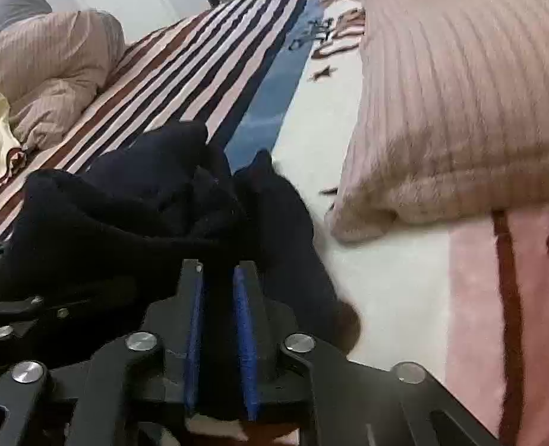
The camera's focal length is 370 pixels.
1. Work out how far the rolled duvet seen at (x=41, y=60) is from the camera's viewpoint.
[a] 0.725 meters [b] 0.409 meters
a
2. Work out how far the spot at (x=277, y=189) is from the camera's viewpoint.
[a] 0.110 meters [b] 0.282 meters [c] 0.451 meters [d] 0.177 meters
b
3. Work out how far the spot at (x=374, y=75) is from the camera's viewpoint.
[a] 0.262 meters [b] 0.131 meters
a
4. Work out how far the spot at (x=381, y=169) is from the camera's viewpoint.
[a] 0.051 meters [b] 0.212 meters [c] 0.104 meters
b
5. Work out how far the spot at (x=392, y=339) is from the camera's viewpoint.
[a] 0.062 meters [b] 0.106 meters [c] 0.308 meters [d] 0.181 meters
d
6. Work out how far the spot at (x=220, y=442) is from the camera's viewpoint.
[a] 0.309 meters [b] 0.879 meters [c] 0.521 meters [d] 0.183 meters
d
